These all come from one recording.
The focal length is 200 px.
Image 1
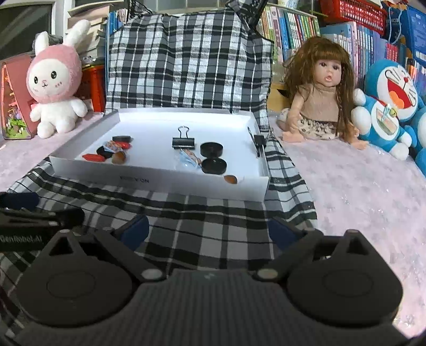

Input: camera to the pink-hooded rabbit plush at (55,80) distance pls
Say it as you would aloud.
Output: thirty-two centimetres
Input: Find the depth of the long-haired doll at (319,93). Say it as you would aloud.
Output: thirty-five centimetres
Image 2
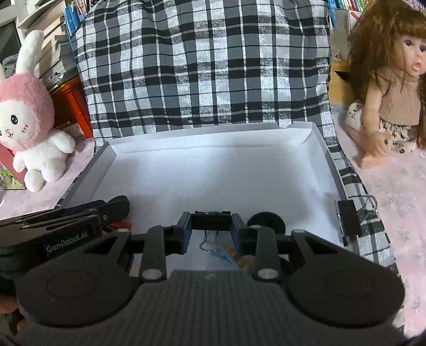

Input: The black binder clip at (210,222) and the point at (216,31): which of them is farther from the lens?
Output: the point at (216,31)
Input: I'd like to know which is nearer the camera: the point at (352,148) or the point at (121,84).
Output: the point at (352,148)
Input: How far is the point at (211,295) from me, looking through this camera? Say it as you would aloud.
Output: five centimetres
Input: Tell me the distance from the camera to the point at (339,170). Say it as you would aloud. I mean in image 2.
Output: twenty centimetres
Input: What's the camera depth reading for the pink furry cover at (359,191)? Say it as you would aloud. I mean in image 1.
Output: twenty-three centimetres
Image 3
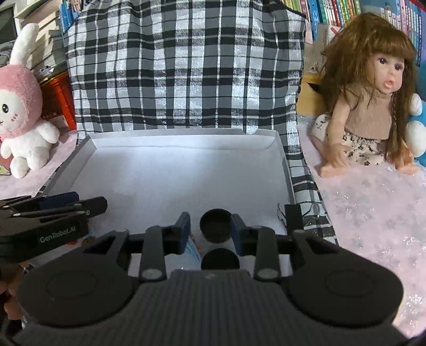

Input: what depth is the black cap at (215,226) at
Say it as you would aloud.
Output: nineteen centimetres
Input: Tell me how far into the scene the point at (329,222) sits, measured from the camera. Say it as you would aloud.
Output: eighteen centimetres
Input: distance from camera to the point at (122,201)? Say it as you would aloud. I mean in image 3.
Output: twenty-three centimetres
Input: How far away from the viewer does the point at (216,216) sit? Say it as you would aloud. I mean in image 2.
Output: fourteen centimetres
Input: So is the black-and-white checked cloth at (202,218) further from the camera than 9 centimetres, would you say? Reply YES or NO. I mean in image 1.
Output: YES
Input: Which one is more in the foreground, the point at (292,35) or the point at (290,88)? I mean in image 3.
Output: the point at (292,35)
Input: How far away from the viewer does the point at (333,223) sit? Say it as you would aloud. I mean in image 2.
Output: fifteen centimetres
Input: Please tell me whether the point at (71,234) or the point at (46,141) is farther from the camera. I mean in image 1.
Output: the point at (46,141)
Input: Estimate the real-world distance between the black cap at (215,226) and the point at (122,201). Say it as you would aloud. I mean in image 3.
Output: twelve centimetres
